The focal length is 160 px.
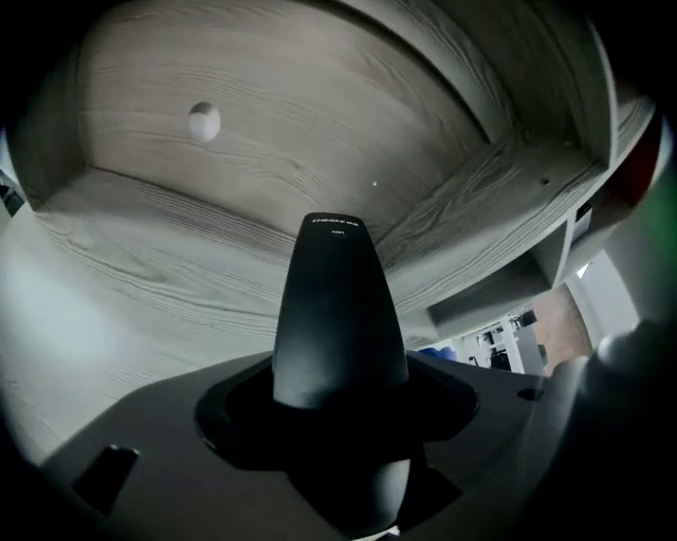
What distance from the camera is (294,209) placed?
201mm

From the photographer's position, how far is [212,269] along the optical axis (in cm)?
14.3

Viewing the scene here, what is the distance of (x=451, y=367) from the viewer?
76mm

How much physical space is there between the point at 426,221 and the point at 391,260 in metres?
0.066

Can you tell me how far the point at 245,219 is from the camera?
0.652 ft

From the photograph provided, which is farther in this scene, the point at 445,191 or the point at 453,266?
the point at 445,191

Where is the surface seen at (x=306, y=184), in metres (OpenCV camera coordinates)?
(-0.040, -0.105, 0.176)

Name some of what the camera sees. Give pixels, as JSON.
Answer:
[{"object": "telephone", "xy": [335, 306]}]

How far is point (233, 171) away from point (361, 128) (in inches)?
6.01

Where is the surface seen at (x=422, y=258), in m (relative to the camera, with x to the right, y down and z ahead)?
(0.092, -0.014, 0.165)

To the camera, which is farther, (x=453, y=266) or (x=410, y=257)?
(x=410, y=257)

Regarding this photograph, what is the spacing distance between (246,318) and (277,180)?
15.9 centimetres

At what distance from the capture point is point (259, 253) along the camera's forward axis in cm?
18.7

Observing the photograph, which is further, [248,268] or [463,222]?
[248,268]

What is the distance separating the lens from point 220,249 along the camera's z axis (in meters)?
0.158

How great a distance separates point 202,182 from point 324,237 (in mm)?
191

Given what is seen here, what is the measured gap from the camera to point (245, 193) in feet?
0.579

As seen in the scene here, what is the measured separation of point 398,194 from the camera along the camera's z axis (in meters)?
0.189
